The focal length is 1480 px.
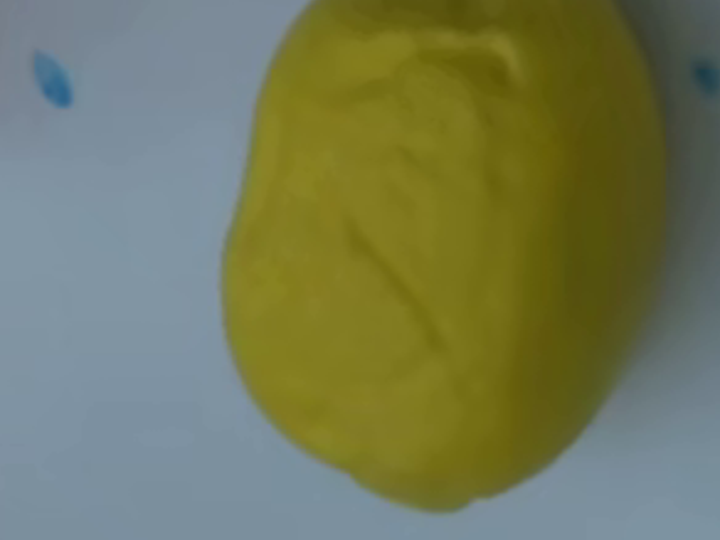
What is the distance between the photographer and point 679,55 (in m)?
0.24

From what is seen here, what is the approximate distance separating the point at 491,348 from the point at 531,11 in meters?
0.05

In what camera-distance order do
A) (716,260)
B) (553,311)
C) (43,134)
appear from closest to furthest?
(553,311) → (716,260) → (43,134)

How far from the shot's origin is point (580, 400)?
8.29 inches

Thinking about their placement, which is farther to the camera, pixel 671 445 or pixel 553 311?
pixel 671 445

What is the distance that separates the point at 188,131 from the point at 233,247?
0.204 ft

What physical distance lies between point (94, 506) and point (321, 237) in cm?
11.7

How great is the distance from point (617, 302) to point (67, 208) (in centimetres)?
12.5

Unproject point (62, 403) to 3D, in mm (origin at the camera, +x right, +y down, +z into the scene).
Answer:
(-58, 26, 303)

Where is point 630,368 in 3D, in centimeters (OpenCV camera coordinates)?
(4.6, 1.7, 25.2)

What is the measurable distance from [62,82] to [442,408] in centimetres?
12.3

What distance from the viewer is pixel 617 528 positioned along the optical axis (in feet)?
0.84

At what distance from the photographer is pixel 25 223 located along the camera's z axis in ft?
0.98

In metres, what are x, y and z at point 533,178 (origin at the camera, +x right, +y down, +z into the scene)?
(0.023, -0.012, 0.198)

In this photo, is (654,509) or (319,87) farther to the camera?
(654,509)

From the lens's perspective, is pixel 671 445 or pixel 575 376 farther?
pixel 671 445

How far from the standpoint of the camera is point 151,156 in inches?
11.21

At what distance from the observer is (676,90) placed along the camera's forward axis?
9.52 inches

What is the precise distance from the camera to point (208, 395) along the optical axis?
11.35 inches

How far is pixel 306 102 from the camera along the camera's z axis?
213mm

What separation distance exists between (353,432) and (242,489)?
0.270ft

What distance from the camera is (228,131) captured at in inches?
10.91

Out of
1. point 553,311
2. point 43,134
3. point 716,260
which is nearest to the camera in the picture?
point 553,311
